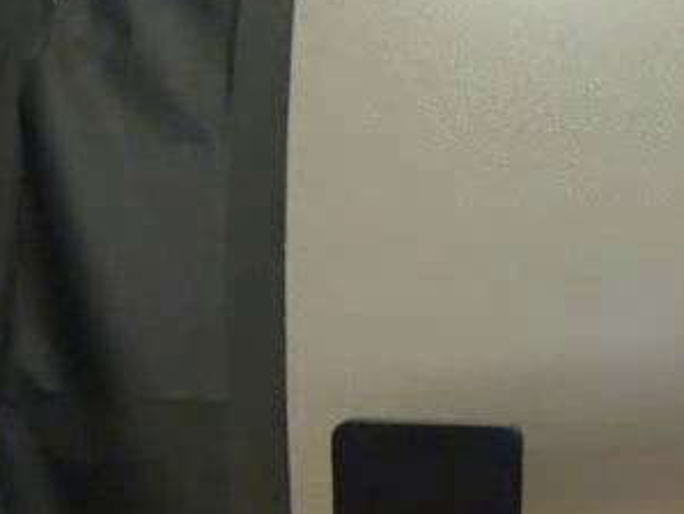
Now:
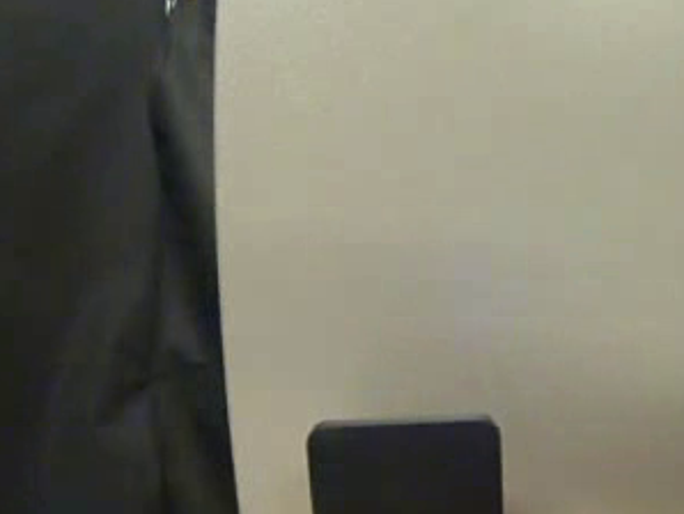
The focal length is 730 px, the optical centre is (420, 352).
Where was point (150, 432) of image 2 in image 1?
[5, 456]
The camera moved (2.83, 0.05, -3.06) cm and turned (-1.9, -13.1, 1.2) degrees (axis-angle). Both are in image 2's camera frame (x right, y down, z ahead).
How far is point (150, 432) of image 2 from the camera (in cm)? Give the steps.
Match in image 1: (5, 456)
Lens distortion: too large to triangulate
Depth by eye ≈ 48.1 cm
